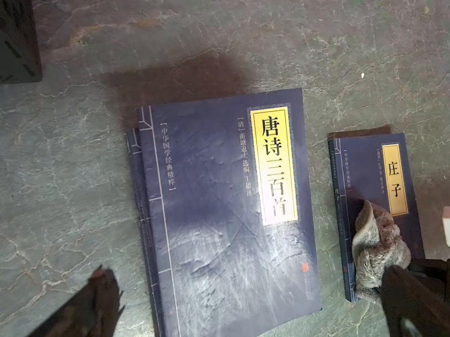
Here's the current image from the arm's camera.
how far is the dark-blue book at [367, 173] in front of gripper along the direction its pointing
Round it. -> 9 in
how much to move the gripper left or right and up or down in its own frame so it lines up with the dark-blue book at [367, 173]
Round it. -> Right 6 in / down 5 in
